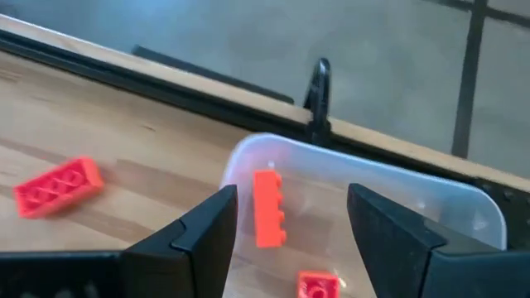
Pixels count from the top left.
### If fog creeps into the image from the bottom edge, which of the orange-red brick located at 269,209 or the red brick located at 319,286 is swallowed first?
The red brick

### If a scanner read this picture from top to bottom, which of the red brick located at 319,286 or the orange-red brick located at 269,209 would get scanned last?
The red brick

